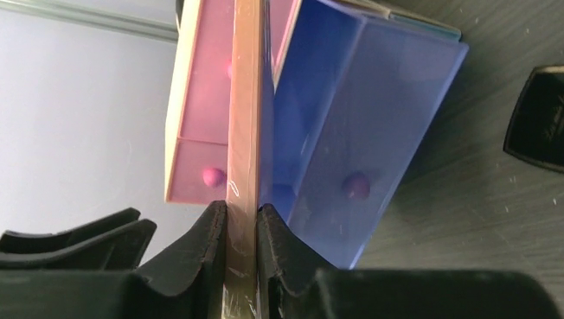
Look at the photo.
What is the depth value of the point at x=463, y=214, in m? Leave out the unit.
0.333
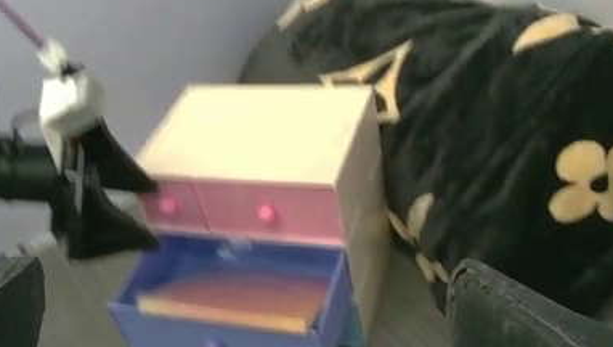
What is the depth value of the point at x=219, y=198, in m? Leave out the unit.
0.707
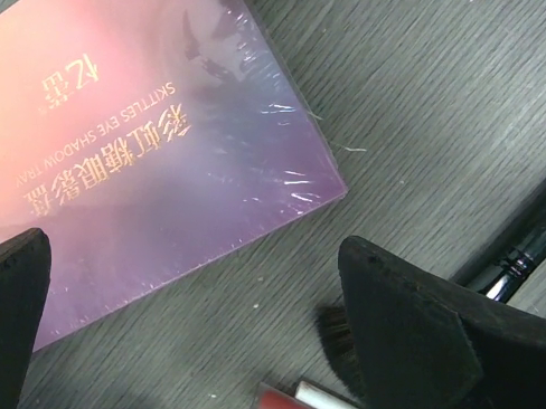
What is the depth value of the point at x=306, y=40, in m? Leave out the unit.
0.204
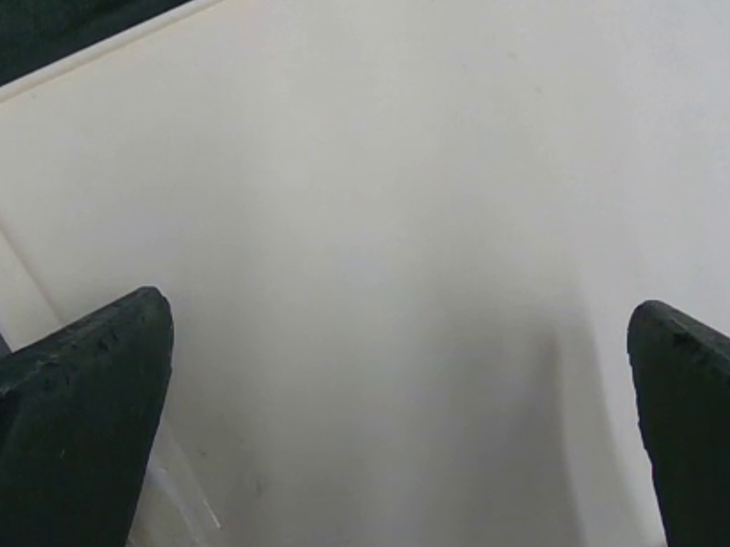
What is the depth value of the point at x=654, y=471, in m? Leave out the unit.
0.131
